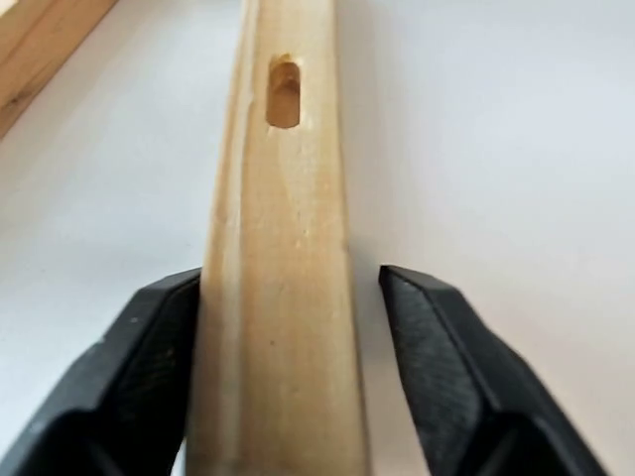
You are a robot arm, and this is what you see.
- What depth does the camera see the spot at (134,331) at?
A. 60 mm
B. 36 mm
C. 21 mm
- A
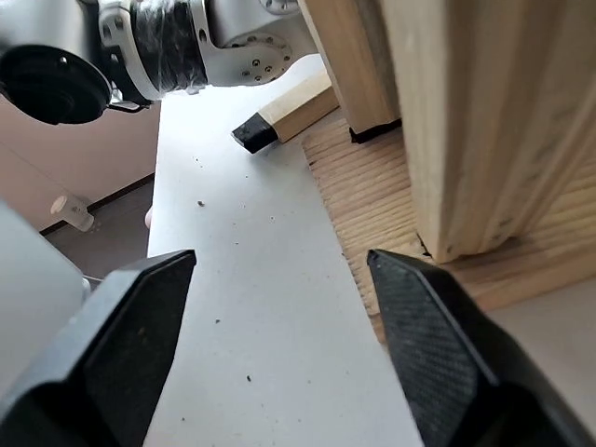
- What depth does the camera see the spot at (336,314) at?
A. 23 mm
B. 147 mm
C. 80 mm
D. 43 mm
- B
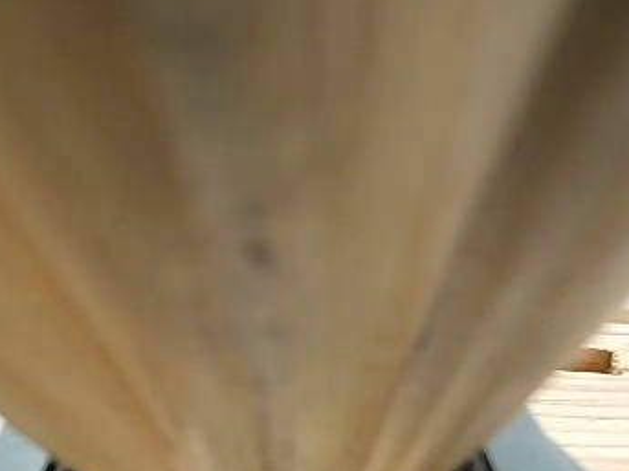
- What depth does the camera see the spot at (132,310) at?
A. 33 mm
B. 91 mm
C. 65 mm
D. 46 mm
- D
